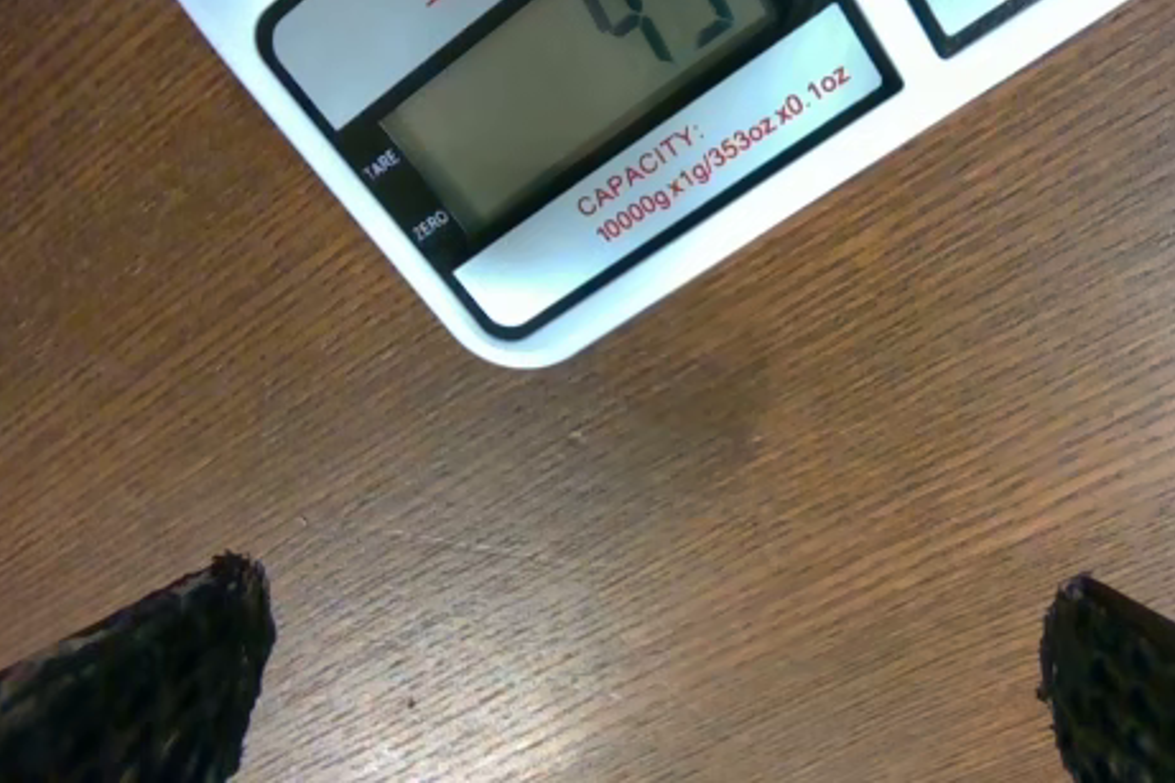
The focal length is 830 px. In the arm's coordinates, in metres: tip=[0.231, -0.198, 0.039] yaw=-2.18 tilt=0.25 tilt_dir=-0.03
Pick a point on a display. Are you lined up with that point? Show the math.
Display: pixel (656, 6)
Spot straight below the gripper: (706, 456)
Error right in the picture ≈ -0.006 m
Error up in the picture ≈ 0.069 m
Picture right, in the arm's axes = (cos(yaw), sin(yaw)) = (cos(-2.18), sin(-2.18)) = (-0.572, -0.820)
Picture up, in the arm's axes = (-sin(yaw), cos(yaw)) = (0.820, -0.572)
Move = error right × picture right + error up × picture up = -0.006 × (-0.572, -0.820) + 0.069 × (0.820, -0.572) = (0.060, -0.035) m
Target = tip + move = (0.231, -0.198) + (0.060, -0.035) = (0.291, -0.233) m
Length of the move = √(0.060² + (-0.035)²) = 0.069 m
Lined up (within 0.02 m)? 0.069 ≥ 0.02, so no
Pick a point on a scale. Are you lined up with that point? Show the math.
Scale: pixel (582, 59)
Spot straight below the gripper: (706, 456)
Error right in the picture ≈ -0.016 m
Error up in the picture ≈ 0.063 m
Picture right, in the arm's axes = (cos(yaw), sin(yaw)) = (cos(-2.18), sin(-2.18)) = (-0.572, -0.820)
Picture up, in the arm's axes = (-sin(yaw), cos(yaw)) = (0.820, -0.572)
Move = error right × picture right + error up × picture up = -0.016 × (-0.572, -0.820) + 0.063 × (0.820, -0.572) = (0.061, -0.023) m
Target = tip + move = (0.231, -0.198) + (0.061, -0.023) = (0.292, -0.221) m
Length of the move = √(0.061² + (-0.023)²) = 0.065 m
Lined up (within 0.02 m)? 0.065 ≥ 0.02, so no
